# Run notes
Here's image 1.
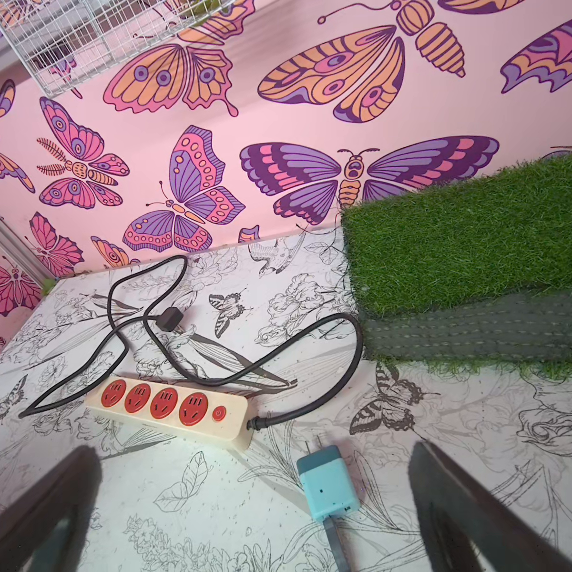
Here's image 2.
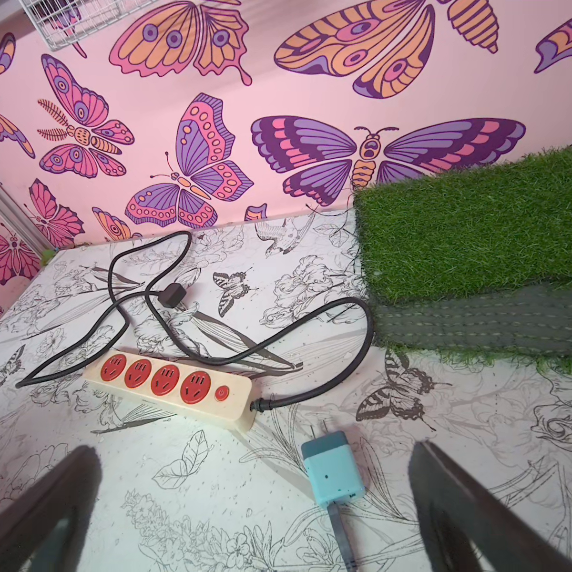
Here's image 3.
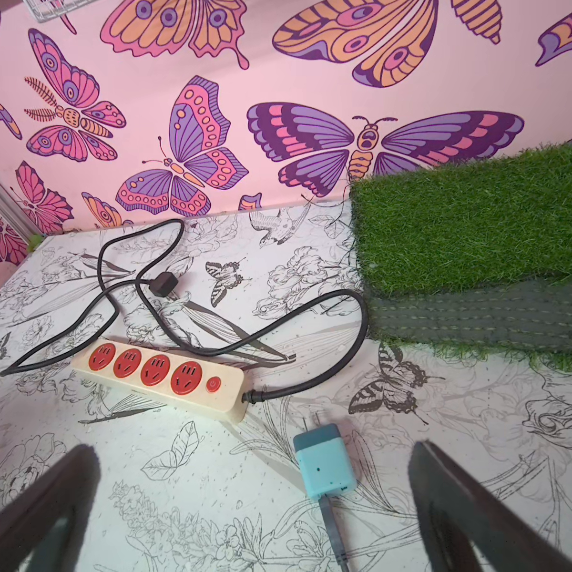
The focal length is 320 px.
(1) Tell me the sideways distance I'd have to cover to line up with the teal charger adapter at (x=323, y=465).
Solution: 5.6 cm to the right.
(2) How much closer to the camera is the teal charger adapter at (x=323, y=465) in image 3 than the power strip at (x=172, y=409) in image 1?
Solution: 11.5 cm.
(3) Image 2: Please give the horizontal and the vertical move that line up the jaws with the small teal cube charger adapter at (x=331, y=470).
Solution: 6.4 cm to the right, then 16.3 cm down.
